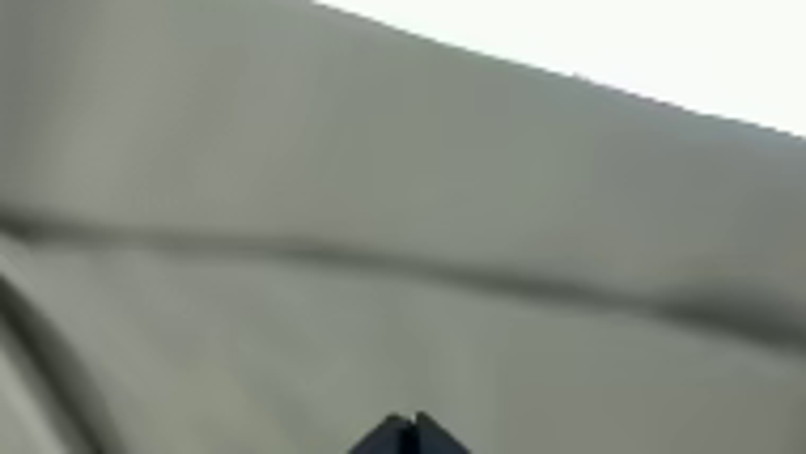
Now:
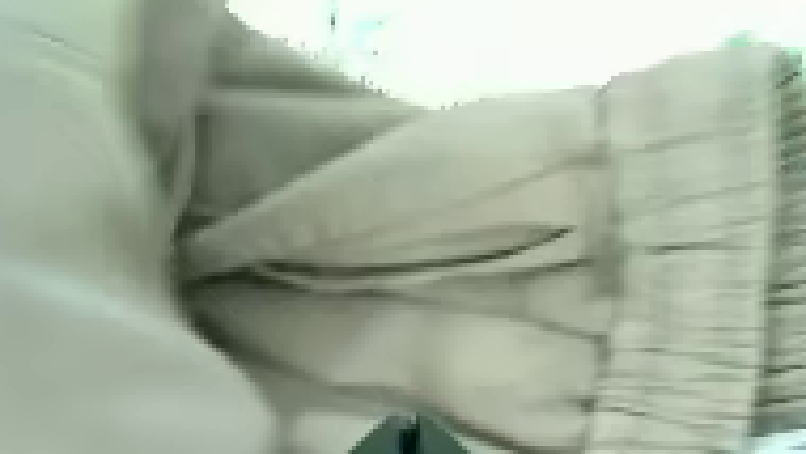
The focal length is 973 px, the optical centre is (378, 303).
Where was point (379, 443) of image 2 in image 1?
on the gripper
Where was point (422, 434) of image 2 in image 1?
on the gripper
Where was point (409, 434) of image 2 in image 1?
on the gripper
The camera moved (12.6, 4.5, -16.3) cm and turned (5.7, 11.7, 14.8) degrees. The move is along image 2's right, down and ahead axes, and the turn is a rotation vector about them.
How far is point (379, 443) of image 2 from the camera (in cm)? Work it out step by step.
In image 1: it moves with the camera, so can't triangulate
Estimated depth ≈ 18.0 cm
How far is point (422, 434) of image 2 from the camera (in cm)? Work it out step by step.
In image 1: it moves with the camera, so can't triangulate
Estimated depth ≈ 18.4 cm
